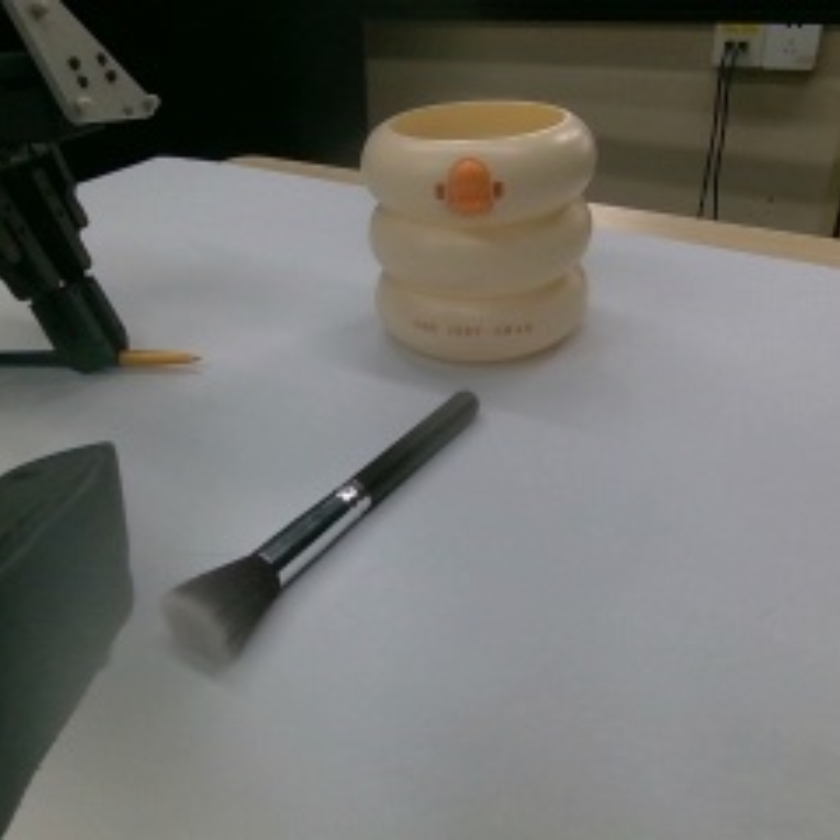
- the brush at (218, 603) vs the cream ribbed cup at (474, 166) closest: The brush
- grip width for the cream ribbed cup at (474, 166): 3.8 in
